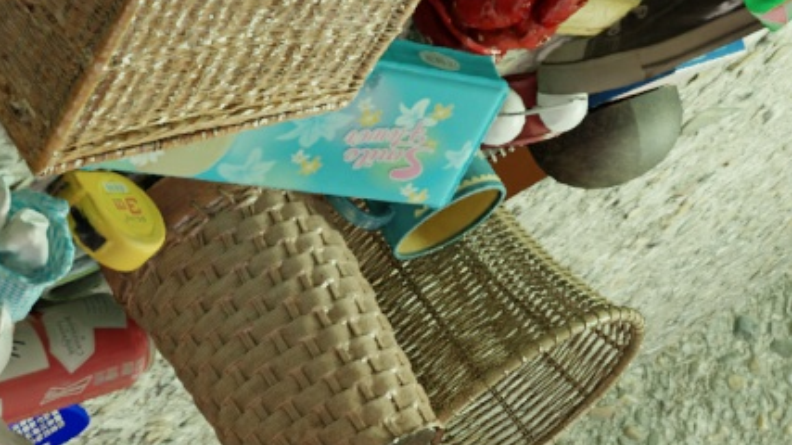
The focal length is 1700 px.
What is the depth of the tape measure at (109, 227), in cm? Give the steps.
Edges: (67, 172), (145, 263)
Physical span ≈ 7.0 cm
Span in the image = sqrt((145 - 67)^2 + (263 - 172)^2) = 120 px
Distance from the camera = focal length * physical span / span in the image = 1700 * 7.0 / 120 = 99.2 cm
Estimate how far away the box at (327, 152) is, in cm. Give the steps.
Edges: (95, 163), (443, 203)
Physical span ≈ 19.0 cm
Span in the image = sqrt((443 - 95)^2 + (203 - 163)^2) = 350 px
Distance from the camera = focal length * physical span / span in the image = 1700 * 19.0 / 350 = 92.3 cm
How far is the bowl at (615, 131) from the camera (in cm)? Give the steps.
Edges: (533, 158), (682, 107)
Physical span ≈ 11.9 cm
Span in the image = sqrt((682 - 533)^2 + (158 - 107)^2) = 157 px
Distance from the camera = focal length * physical span / span in the image = 1700 * 11.9 / 157 = 128.9 cm
